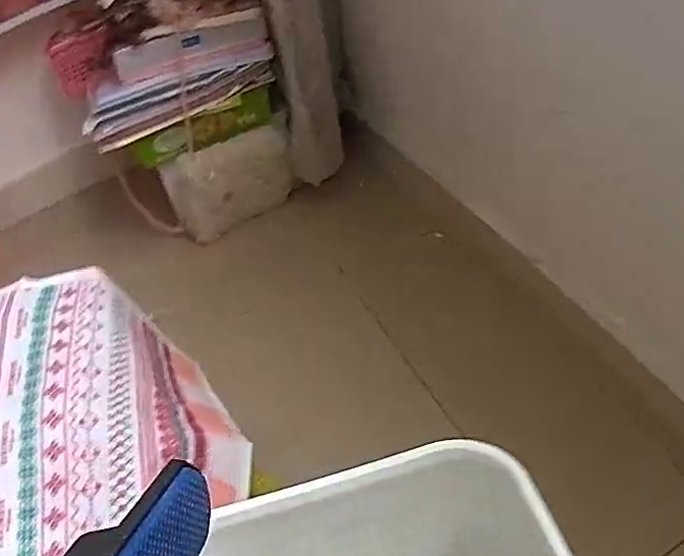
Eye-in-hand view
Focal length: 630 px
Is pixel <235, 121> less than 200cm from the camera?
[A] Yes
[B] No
A
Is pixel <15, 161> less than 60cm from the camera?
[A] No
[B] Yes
A
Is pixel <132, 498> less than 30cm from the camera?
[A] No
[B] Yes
A
